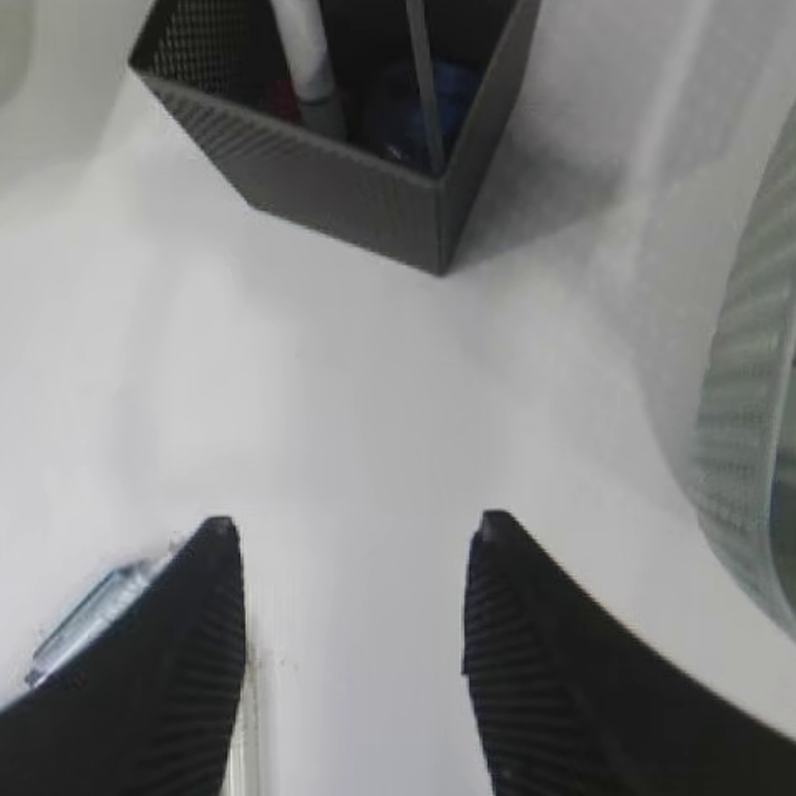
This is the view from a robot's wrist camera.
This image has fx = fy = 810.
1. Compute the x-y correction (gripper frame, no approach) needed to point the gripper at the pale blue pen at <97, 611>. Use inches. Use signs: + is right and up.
(-3.1, -4.2)
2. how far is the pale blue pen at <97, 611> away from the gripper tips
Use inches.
6.8
